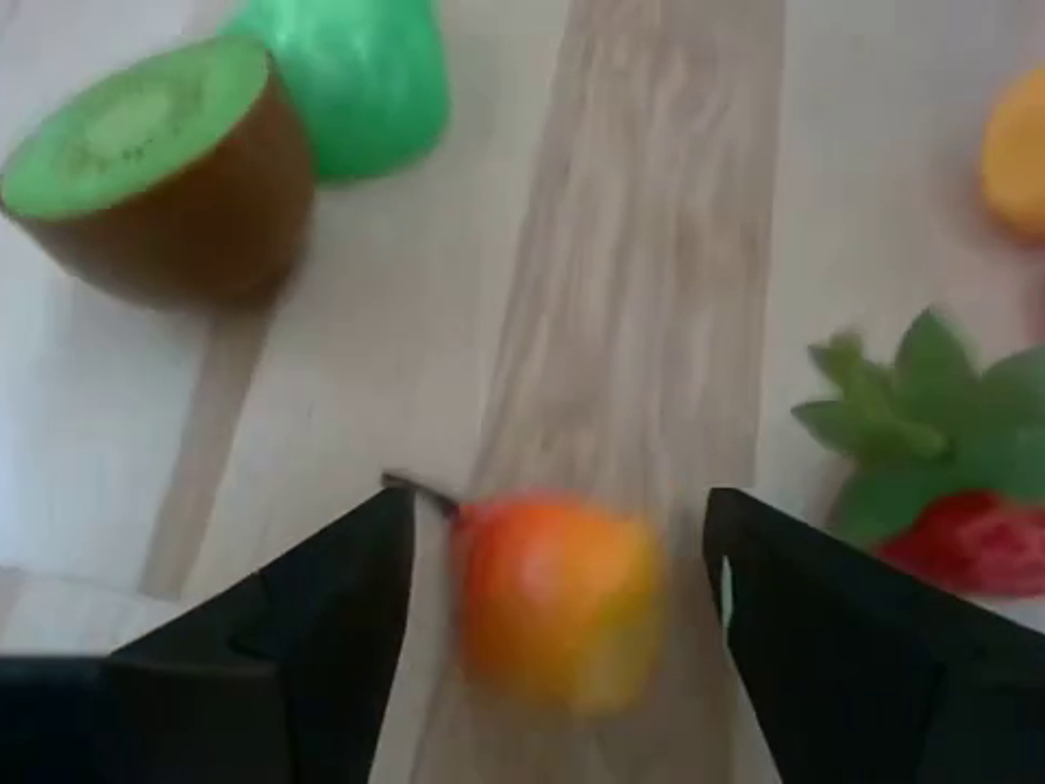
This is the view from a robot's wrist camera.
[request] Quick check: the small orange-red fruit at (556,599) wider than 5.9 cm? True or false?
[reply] False
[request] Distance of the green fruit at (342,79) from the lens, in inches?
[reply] 5.1 in
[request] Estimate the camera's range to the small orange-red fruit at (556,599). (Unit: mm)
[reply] 100 mm
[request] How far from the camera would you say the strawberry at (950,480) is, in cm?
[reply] 8.9 cm
